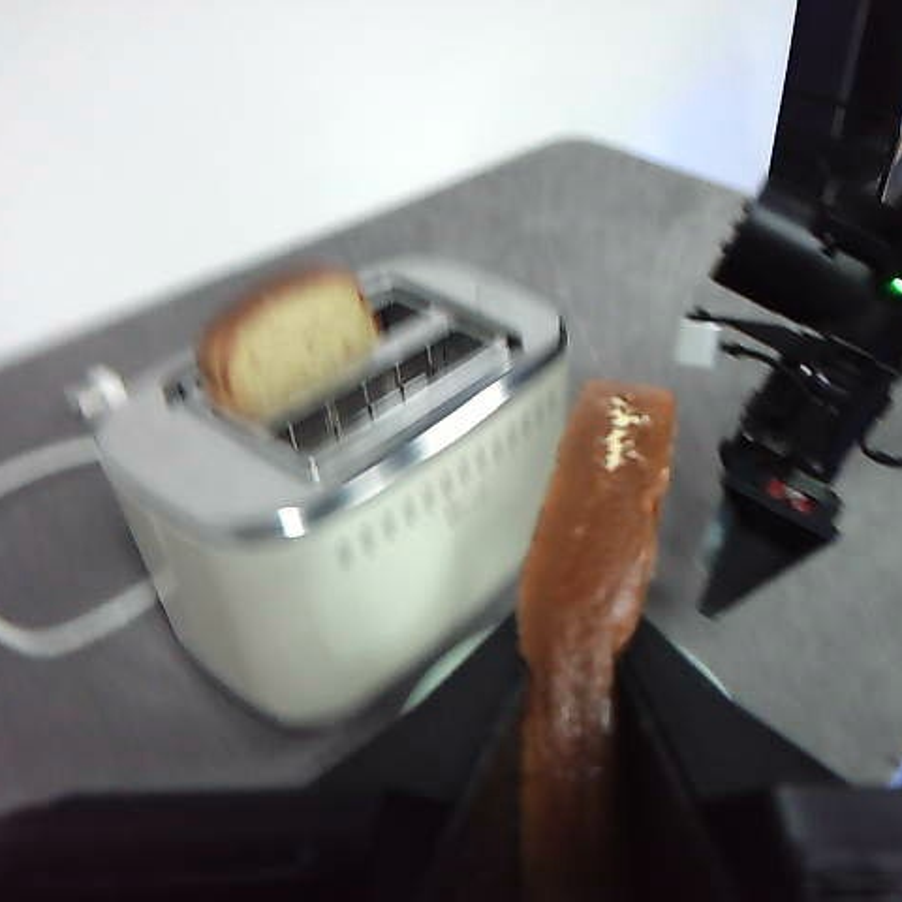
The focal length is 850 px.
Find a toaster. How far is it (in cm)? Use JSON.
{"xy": [320, 545], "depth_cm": 39.4}
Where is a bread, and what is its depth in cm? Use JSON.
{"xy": [299, 329], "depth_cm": 45.9}
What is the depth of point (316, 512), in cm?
38.7
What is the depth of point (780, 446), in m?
0.45
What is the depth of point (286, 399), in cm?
44.8
